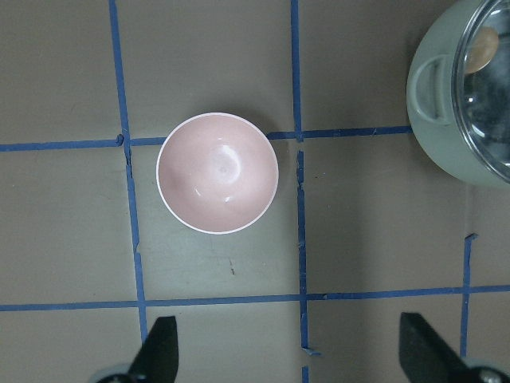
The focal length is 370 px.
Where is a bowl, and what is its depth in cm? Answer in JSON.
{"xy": [217, 167], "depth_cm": 51.0}
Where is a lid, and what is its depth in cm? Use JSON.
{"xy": [480, 89], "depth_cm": 45.1}
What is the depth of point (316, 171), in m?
0.517
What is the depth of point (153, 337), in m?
0.127
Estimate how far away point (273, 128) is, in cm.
50.8
